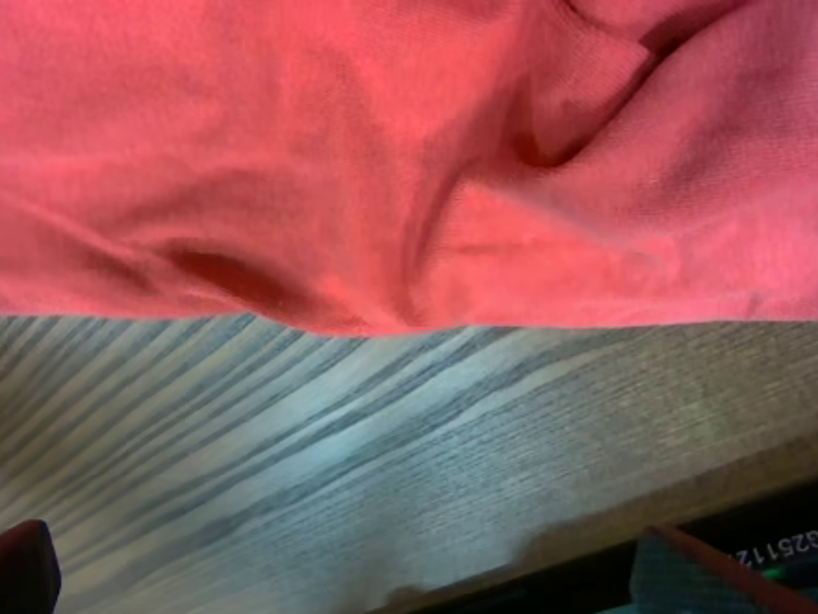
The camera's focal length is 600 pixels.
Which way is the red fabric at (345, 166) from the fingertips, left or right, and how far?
Best guess: 0.4 centimetres left.
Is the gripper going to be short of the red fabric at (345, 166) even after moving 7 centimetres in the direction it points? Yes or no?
Yes.
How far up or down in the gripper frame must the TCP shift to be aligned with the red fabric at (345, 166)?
Roughly 4.4 centimetres up.
